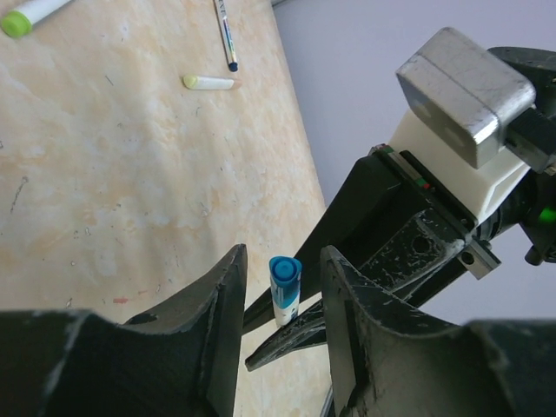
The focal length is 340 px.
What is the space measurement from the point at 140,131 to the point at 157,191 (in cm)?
4.4

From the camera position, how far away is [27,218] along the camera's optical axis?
15.2 centimetres

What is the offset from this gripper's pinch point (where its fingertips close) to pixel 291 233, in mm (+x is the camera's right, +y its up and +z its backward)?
(12, -15, -327)

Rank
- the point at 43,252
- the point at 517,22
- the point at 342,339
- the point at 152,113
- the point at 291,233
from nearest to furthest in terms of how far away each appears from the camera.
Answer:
the point at 342,339, the point at 43,252, the point at 152,113, the point at 291,233, the point at 517,22

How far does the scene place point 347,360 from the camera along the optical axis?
8.1cm

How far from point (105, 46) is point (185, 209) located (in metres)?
0.124

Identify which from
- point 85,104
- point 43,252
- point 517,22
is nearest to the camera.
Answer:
point 43,252

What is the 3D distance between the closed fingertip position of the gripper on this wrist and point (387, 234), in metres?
0.053

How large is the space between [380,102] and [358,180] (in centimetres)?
60.5

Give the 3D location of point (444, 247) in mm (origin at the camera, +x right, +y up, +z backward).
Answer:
(67, -16, -140)

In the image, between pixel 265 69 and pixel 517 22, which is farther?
pixel 517 22

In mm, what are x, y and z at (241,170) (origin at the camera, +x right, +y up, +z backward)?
(-45, 43, -377)

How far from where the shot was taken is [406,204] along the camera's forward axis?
0.158m

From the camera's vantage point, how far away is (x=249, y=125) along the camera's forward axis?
16.93 inches

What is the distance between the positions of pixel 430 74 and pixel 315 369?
0.403 metres

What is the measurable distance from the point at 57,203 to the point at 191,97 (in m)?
0.180

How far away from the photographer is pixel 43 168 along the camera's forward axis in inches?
6.49

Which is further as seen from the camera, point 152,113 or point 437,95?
point 152,113

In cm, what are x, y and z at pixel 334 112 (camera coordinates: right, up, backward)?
(11.2, 21.0, -73.9)

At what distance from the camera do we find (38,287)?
0.150 metres

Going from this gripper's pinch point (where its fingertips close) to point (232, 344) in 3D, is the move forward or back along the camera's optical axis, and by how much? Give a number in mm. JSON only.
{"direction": "back", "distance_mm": 44}

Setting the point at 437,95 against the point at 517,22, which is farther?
the point at 517,22

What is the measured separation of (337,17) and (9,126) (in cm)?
72.4

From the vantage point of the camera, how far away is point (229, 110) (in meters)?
0.387

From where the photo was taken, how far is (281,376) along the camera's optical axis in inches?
13.50

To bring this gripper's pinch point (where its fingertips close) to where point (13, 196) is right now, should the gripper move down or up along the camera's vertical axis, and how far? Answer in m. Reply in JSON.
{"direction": "up", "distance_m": 0.025}

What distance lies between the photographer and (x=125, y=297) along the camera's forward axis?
192mm
